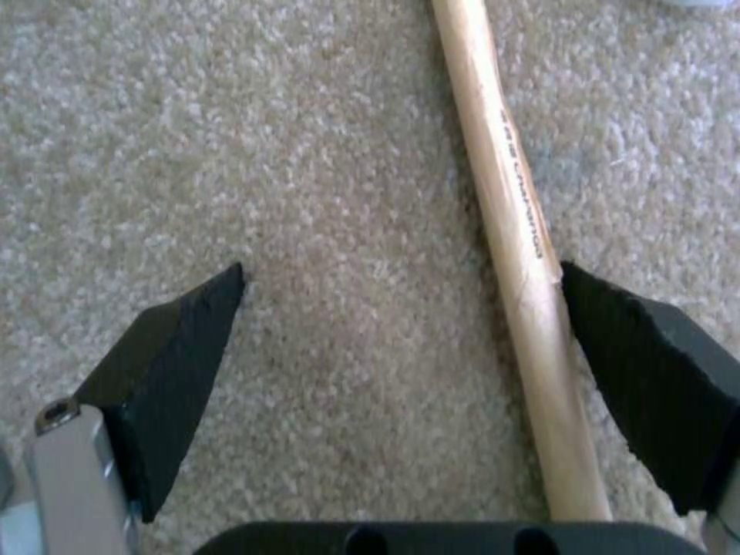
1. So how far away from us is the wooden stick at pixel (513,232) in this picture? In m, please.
Somewhere near 0.116 m.
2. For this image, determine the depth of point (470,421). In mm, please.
Maybe 127 mm.
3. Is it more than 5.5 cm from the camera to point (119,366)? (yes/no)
Yes
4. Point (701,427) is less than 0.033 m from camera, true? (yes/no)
No
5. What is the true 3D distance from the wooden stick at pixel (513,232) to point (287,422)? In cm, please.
approx 8.7 cm
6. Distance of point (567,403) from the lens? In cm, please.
It's 10.8 cm away.
